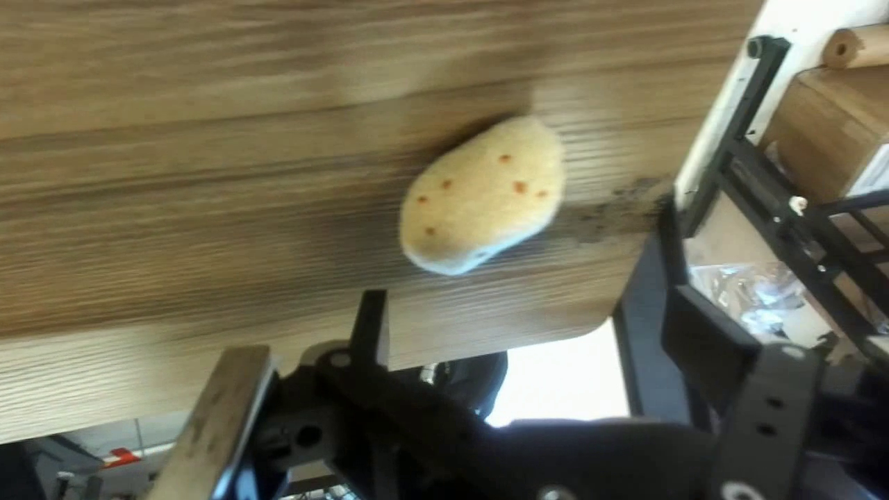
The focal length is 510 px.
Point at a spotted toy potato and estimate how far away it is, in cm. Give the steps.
Pixel: (483, 200)
Endpoints: (401, 243), (563, 153)
Size in the image = sqrt((563 - 401)^2 + (243 - 153)^2) = 185 px
True size ≈ 6.1 cm
Depth = focal length * true size / size in the image = 510 * 6.1 / 185 = 16.8 cm
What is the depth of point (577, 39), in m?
0.145
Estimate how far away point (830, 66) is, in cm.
103.1
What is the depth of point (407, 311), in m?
0.229
